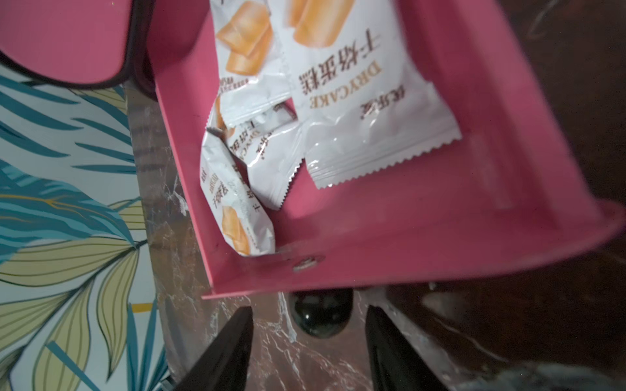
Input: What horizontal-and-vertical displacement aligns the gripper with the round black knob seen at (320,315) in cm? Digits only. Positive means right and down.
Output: +0.5, -0.8
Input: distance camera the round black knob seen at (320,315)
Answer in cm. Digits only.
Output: 8.8
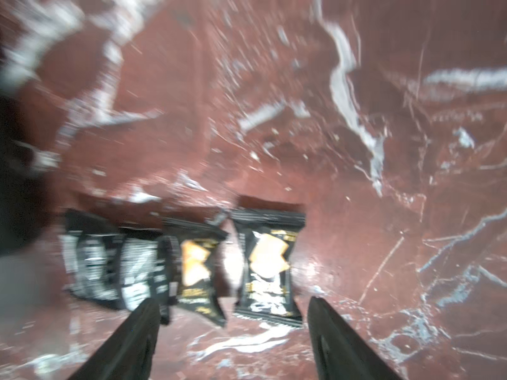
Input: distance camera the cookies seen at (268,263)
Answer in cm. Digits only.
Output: 15.8
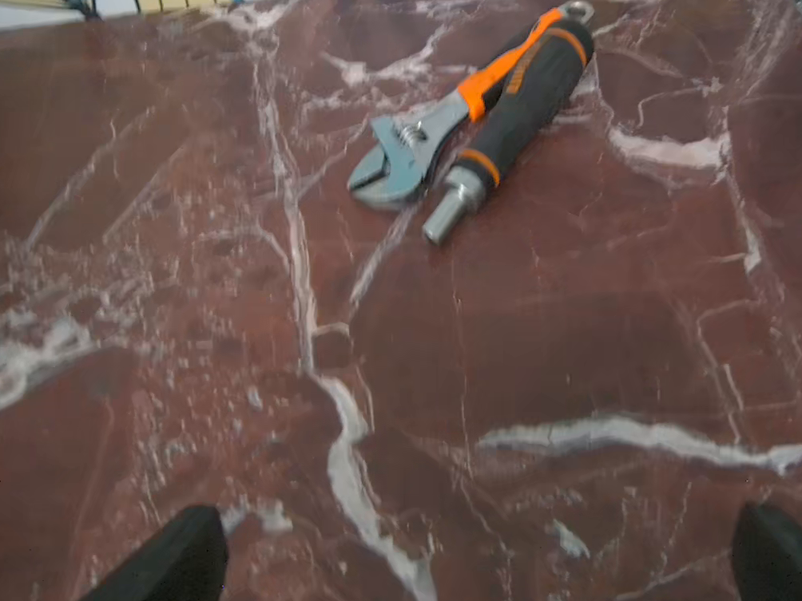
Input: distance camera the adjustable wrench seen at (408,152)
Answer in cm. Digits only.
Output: 28.7
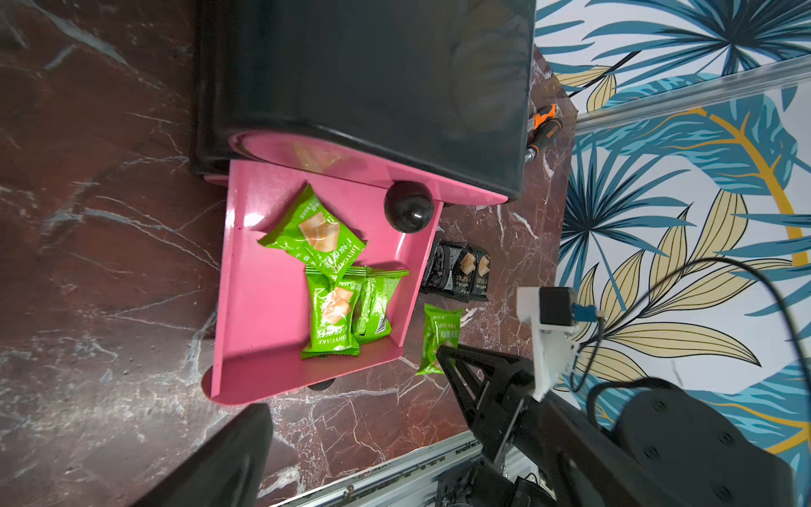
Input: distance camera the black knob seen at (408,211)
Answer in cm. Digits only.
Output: 16.6
